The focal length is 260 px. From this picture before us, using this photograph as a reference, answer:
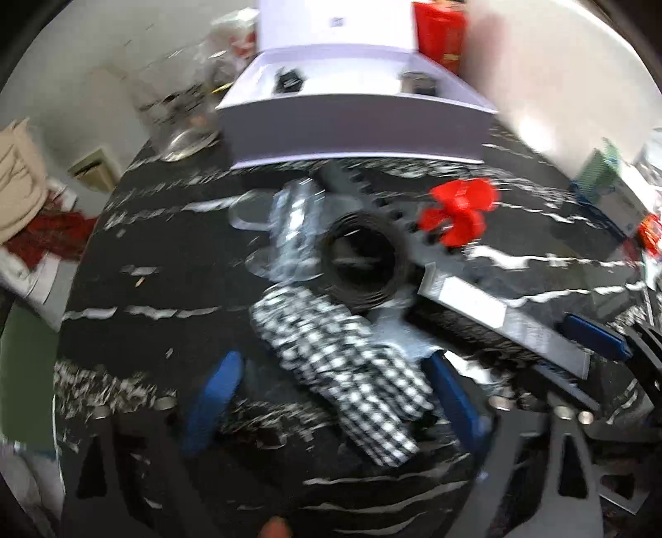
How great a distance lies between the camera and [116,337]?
0.401 feet

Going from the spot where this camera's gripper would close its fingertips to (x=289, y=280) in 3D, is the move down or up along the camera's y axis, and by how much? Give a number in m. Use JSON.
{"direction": "up", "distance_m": 0.035}

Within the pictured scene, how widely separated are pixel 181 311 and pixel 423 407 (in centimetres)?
13.7

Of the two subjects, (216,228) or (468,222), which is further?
(216,228)

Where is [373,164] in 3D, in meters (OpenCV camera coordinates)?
(0.035, -0.093, 0.188)

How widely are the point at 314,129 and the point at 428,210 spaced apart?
10.3cm

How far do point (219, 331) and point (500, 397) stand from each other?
157 mm

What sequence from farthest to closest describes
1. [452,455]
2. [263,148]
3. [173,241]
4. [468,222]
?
[263,148], [173,241], [468,222], [452,455]

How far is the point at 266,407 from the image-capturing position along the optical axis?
0.357 feet

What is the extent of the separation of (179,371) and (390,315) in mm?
120

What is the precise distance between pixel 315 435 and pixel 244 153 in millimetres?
200

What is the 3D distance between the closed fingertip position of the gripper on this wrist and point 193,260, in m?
0.102

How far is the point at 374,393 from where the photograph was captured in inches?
3.62

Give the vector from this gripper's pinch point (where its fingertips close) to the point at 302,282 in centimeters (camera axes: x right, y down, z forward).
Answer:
(-1.4, -3.3, 0.3)

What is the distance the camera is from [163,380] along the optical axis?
112 millimetres

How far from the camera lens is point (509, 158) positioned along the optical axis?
0.208 meters

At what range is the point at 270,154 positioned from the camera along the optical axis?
0.184 m

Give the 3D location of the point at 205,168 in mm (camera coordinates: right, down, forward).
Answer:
(-113, -101, 193)

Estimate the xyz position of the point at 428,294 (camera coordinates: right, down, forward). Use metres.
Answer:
(0.044, 0.007, 0.106)

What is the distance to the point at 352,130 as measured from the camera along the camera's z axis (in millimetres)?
169

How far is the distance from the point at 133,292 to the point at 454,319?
19.7cm

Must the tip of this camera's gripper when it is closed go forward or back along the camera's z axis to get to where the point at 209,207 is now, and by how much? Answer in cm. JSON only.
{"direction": "forward", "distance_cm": 3.8}

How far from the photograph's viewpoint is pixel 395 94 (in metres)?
0.142

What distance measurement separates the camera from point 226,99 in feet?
0.475

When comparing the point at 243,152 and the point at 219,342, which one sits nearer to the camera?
the point at 219,342

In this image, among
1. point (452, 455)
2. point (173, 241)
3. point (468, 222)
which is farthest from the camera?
point (173, 241)

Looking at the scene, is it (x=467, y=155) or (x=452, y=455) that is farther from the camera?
(x=467, y=155)
